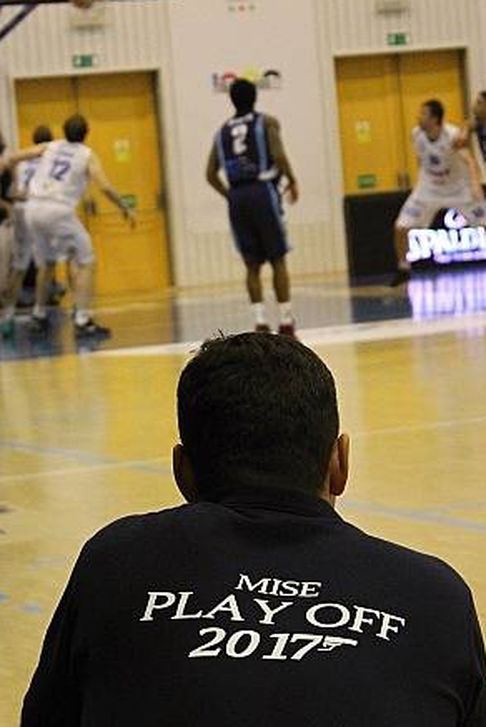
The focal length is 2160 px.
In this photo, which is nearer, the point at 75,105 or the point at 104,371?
the point at 104,371

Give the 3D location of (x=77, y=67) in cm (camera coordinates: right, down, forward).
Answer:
(-189, -338, 2457)

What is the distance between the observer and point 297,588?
2419 millimetres

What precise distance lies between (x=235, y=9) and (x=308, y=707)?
76.5 ft

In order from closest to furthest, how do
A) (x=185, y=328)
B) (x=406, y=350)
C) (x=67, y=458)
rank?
(x=67, y=458) → (x=406, y=350) → (x=185, y=328)

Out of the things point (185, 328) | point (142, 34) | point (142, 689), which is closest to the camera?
point (142, 689)

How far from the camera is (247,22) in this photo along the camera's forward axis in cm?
2532

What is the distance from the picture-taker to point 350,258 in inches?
937

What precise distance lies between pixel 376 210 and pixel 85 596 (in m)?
21.2

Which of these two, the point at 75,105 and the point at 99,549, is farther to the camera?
the point at 75,105

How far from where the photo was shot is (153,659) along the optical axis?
2.43m

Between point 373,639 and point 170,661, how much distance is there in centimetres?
23

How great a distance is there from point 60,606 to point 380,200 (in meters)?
21.3

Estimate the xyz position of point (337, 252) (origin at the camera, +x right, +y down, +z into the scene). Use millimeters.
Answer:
(1132, -1342, 26023)

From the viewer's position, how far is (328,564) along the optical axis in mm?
2468

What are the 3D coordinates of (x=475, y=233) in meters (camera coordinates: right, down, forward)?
(2.56, -1.43, 23.81)

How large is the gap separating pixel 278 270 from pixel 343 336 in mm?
769

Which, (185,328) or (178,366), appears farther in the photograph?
(185,328)

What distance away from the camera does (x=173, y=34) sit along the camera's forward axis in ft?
82.1

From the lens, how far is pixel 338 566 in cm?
247

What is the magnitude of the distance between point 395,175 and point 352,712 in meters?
24.3

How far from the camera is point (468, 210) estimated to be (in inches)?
783

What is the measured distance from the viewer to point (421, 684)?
2.40 m
